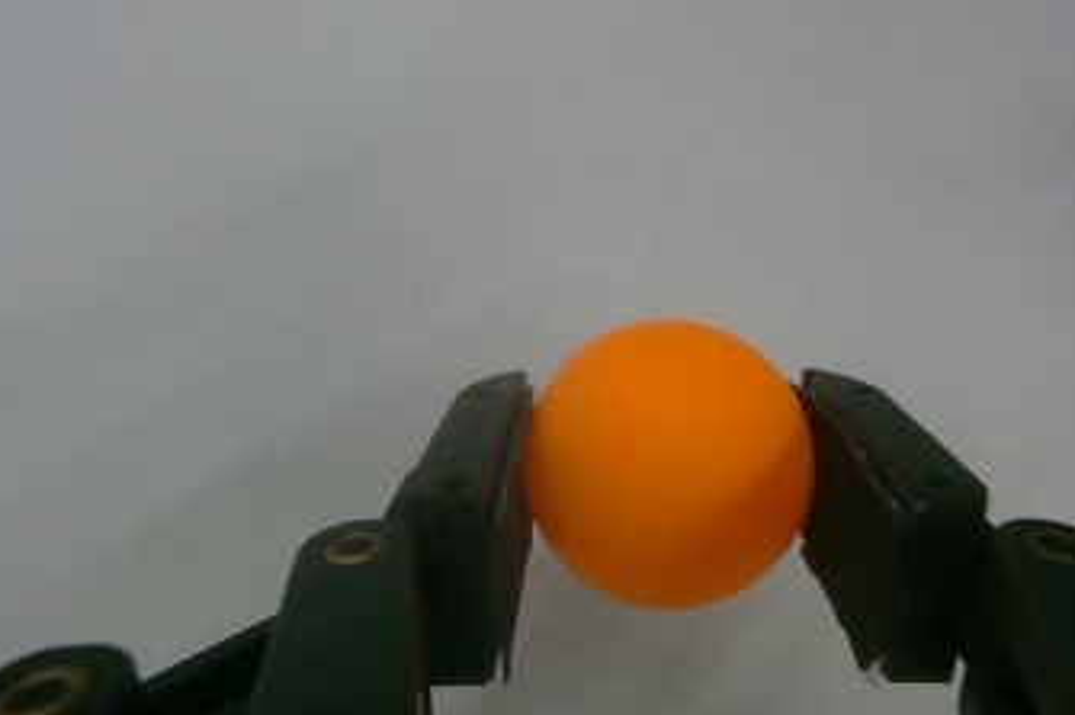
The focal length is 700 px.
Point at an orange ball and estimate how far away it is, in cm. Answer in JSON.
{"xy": [669, 453], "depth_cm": 7.1}
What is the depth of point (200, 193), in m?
0.17
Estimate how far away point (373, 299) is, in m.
0.16
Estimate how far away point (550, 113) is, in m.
0.20
